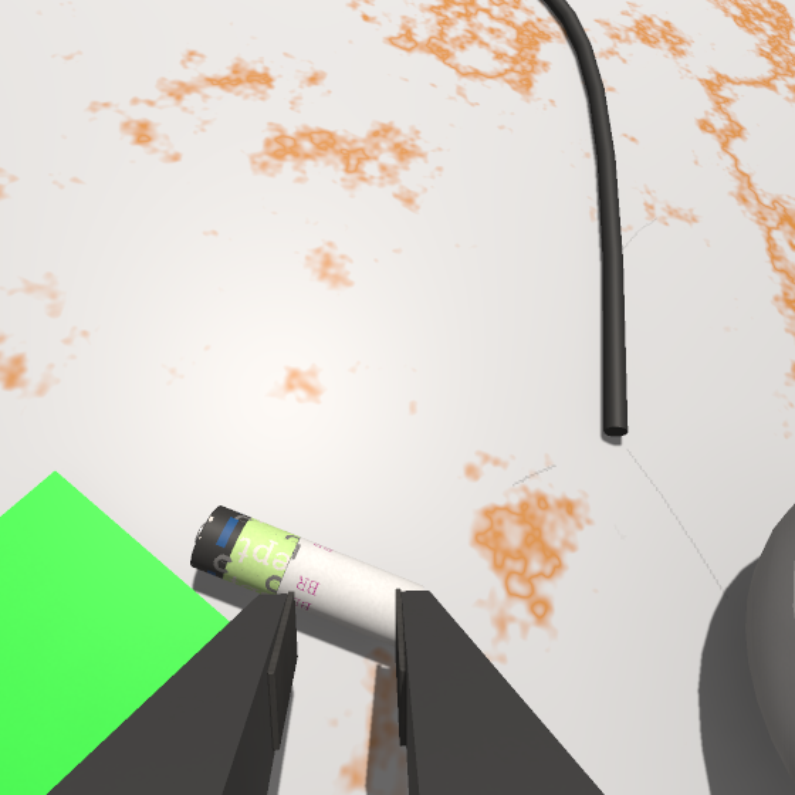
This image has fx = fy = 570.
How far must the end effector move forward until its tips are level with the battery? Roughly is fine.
10 millimeters.

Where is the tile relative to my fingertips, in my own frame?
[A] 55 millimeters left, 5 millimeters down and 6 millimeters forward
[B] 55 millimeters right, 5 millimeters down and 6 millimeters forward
[A]

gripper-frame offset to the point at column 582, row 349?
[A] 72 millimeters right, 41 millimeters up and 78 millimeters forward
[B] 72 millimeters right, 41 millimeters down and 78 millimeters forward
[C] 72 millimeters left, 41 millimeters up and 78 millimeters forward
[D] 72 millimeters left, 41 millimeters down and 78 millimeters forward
[A]

